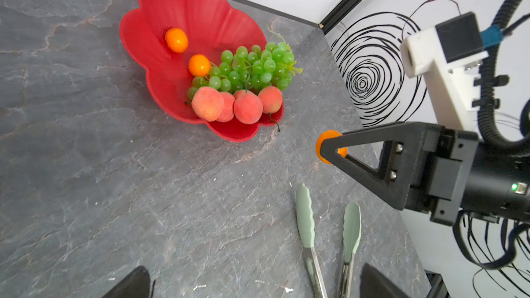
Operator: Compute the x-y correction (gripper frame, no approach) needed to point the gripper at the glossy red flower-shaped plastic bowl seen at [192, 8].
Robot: Left by 9.9 cm, up by 11.1 cm.
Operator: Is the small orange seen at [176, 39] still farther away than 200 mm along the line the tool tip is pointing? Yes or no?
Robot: Yes.
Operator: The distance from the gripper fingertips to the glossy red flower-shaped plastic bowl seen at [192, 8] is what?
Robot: Roughly 39.0 cm.
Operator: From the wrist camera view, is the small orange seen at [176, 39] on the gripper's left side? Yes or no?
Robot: Yes.
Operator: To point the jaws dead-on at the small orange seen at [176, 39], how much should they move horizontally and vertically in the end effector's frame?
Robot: Left by 11.2 cm, up by 7.1 cm.
